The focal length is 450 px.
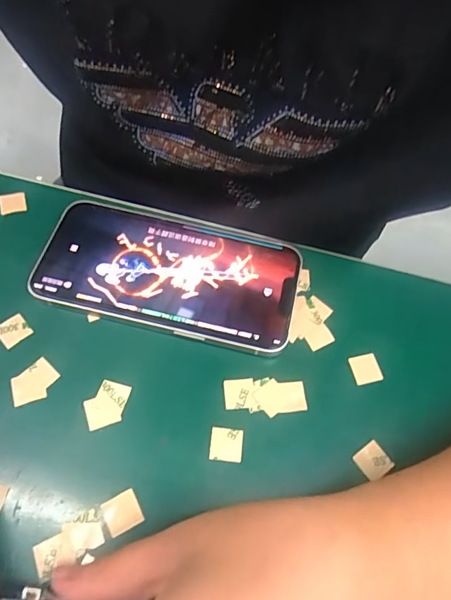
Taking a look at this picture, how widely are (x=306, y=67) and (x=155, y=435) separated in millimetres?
186

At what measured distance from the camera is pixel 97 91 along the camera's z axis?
251mm

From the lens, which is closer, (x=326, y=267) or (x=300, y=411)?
(x=300, y=411)

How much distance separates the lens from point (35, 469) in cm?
20.6

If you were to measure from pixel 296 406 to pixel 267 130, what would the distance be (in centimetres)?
14.6

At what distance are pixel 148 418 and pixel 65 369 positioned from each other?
2.00 inches

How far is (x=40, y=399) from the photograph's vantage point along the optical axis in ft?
0.72

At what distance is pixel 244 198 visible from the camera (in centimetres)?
30.4

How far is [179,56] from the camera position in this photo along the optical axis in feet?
0.71

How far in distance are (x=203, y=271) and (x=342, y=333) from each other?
8.6 cm

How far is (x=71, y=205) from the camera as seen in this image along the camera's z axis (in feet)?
0.89

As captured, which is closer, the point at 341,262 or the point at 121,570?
the point at 121,570

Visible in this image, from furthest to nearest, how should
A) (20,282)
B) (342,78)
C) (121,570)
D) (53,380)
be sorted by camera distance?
1. (20,282)
2. (53,380)
3. (342,78)
4. (121,570)

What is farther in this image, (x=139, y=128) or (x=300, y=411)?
(x=139, y=128)

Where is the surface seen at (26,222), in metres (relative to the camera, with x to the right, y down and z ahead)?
(-0.122, -0.047, 0.272)

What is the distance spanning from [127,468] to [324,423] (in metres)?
0.10

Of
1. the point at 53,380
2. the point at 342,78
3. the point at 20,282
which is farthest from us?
the point at 20,282

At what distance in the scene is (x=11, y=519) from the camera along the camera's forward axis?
0.20 metres

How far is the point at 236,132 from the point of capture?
250 millimetres

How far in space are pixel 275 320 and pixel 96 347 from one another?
0.10 metres

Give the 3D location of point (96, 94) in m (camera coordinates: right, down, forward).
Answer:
(-0.073, -0.117, 0.252)

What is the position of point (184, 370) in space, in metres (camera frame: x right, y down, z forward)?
(-0.021, 0.037, 0.231)

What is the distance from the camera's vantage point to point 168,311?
9.48 inches
